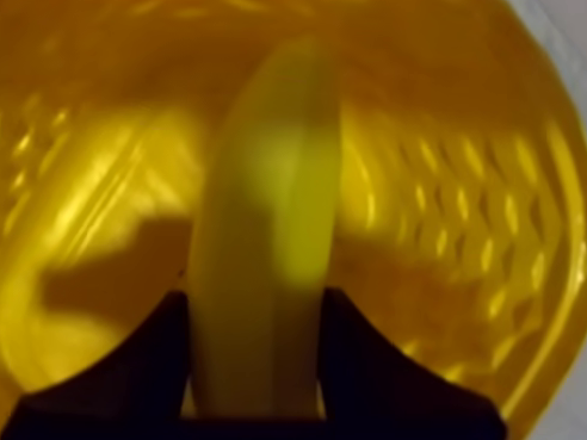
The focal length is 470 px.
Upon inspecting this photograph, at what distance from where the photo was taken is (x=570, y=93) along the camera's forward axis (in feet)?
0.69

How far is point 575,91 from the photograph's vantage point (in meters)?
0.21

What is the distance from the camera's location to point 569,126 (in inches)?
8.31

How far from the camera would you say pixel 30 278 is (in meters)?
0.15

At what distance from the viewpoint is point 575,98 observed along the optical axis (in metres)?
0.21

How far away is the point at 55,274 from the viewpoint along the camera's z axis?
158mm

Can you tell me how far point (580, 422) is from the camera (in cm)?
24.5
